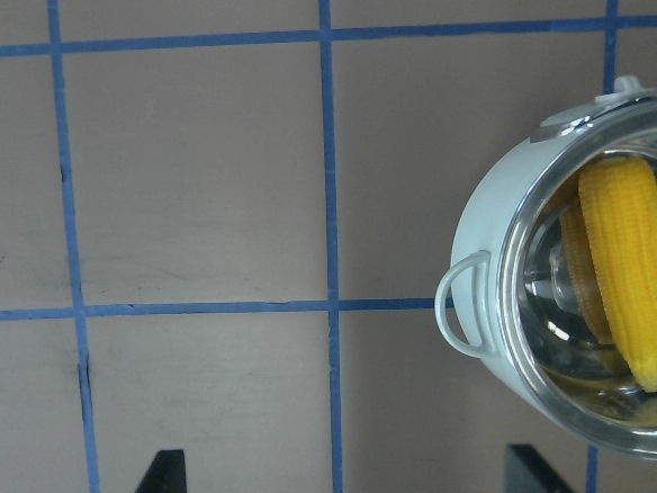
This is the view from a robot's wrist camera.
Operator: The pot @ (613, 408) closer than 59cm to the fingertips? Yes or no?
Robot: Yes.
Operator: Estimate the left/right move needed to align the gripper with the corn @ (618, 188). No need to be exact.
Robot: Right 21cm.
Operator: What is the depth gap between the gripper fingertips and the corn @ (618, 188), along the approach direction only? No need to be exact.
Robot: 22cm.
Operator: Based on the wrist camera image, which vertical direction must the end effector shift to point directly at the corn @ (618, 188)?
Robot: Up.
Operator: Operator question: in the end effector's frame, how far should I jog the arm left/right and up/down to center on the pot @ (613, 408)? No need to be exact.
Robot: Right 23cm and down 7cm.
